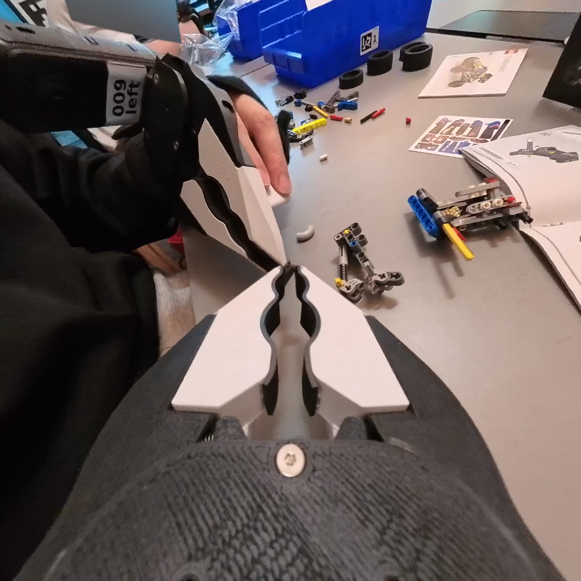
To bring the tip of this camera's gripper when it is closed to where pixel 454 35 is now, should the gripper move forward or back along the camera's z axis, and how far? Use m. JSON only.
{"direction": "forward", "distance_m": 0.305}

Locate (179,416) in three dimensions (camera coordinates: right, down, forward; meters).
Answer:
(-0.028, 0.032, 0.061)

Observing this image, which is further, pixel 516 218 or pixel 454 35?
pixel 454 35

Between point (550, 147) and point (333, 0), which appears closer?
point (550, 147)

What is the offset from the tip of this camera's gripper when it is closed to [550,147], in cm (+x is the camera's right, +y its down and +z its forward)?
(23.8, -11.6, 7.0)

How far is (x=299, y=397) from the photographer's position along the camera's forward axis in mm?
166

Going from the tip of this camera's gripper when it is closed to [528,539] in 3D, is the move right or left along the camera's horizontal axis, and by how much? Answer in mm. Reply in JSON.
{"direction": "right", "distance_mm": 42}

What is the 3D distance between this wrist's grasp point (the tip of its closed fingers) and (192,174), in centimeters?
11.1

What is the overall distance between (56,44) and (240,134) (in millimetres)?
98

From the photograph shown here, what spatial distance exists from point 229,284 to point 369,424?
201 millimetres

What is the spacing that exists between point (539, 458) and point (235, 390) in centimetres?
16.1

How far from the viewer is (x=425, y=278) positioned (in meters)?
0.193

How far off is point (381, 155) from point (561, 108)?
19.1 cm

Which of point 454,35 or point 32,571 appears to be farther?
point 454,35

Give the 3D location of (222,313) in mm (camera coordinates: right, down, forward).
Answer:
(-26, 9, 95)

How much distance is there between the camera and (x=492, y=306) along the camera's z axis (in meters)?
0.169

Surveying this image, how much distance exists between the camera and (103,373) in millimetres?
214

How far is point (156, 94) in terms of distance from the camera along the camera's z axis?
16.8 cm

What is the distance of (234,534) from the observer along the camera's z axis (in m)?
0.041

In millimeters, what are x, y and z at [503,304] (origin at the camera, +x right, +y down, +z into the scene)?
(146, 10, 168)

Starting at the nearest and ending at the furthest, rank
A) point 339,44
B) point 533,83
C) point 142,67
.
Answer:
1. point 142,67
2. point 533,83
3. point 339,44

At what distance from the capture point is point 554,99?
27.2 cm

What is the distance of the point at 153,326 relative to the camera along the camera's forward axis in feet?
0.955

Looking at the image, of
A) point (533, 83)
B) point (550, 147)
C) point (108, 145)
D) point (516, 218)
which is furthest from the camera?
point (108, 145)

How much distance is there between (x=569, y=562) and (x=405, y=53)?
601mm

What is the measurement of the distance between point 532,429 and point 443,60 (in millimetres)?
553

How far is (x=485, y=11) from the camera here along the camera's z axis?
0.491 metres
